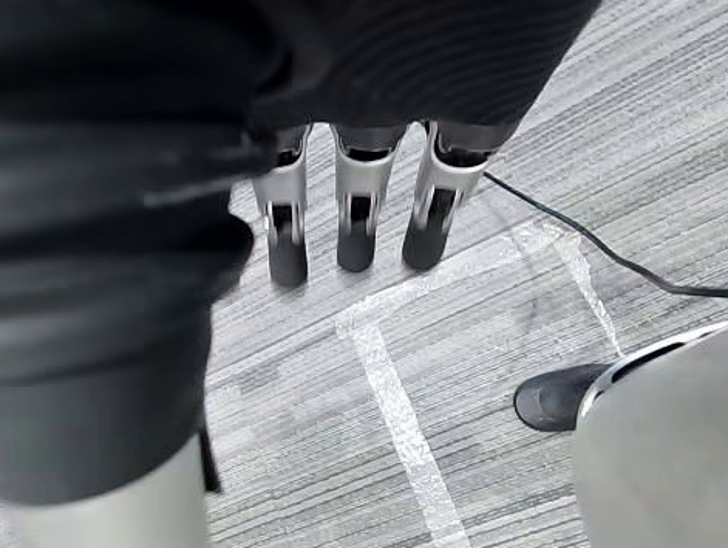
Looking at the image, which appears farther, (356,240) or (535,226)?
(535,226)

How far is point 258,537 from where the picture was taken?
1.977 ft

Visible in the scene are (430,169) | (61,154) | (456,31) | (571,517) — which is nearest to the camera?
(61,154)

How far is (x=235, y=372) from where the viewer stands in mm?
650

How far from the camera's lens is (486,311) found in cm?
57.1

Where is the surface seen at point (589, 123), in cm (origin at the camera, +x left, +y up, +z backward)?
(-26.0, 17.4, -56.5)

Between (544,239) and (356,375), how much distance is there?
28.3 centimetres

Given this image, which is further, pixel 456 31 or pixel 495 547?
pixel 495 547

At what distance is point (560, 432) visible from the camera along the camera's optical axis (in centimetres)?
53.5

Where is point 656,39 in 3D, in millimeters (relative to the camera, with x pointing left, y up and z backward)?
(-331, 267, -559)

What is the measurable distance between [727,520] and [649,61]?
571 millimetres

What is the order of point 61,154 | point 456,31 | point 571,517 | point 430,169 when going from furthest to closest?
1. point 571,517
2. point 430,169
3. point 456,31
4. point 61,154

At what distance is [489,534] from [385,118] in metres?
0.573

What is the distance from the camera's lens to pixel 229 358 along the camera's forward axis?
25.83 inches

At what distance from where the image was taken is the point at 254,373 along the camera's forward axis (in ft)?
2.103

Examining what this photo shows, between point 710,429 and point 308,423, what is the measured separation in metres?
0.519

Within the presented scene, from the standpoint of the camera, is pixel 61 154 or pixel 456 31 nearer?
pixel 61 154

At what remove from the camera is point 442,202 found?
14.6 centimetres

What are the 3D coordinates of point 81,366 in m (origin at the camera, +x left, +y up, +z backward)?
(0.031, -0.010, -0.048)

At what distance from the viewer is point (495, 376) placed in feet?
1.837

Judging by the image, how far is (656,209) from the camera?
1.762 feet

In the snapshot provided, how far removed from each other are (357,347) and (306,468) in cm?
17.1

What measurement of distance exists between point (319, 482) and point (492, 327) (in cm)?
29.5
